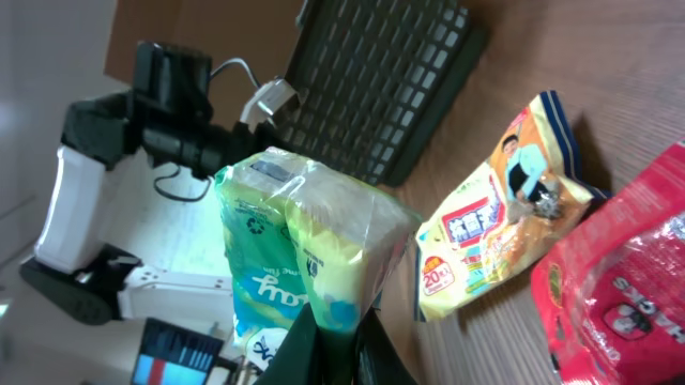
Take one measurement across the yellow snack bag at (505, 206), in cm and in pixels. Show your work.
Real size: about 18.9 cm
Endpoints: (420, 285), (575, 143)
Apparent size = sqrt((575 - 420)^2 + (285 - 143)^2) = 210 px
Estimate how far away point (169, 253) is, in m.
2.980
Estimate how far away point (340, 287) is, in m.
0.070
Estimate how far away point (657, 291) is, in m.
0.161
